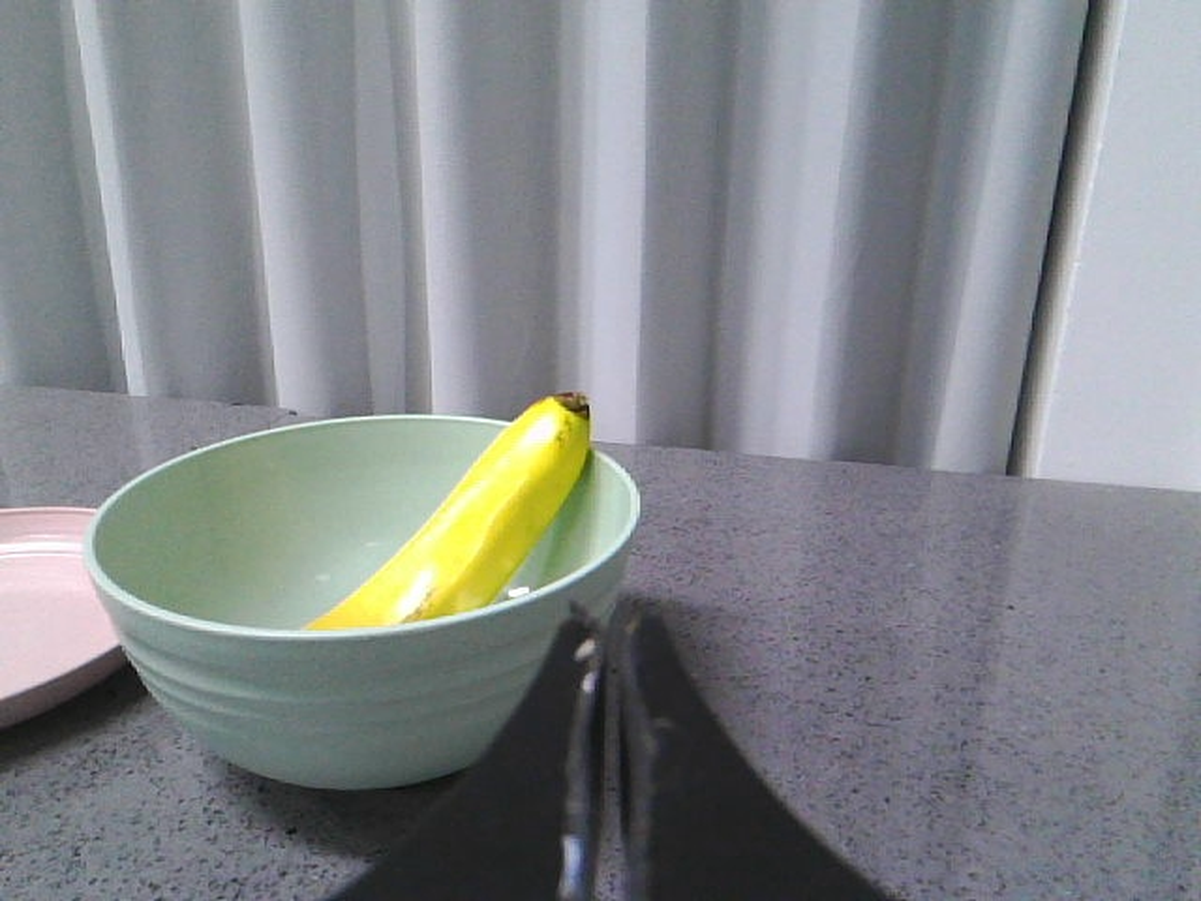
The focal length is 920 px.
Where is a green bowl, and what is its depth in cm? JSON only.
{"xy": [239, 539], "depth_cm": 39.7}
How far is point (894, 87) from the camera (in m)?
0.61
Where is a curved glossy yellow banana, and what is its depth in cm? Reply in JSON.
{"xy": [470, 549], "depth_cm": 36.8}
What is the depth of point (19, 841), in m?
0.30
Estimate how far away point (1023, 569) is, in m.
0.51
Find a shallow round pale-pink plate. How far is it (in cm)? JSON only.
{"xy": [60, 646], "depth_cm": 40.4}
